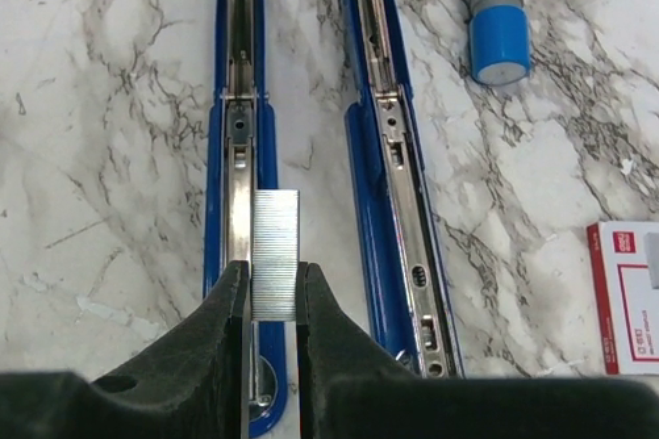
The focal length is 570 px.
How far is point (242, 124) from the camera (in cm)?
25.5
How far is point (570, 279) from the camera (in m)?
0.26
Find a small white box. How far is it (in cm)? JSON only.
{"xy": [651, 333], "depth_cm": 24.5}
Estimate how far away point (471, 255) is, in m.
0.27
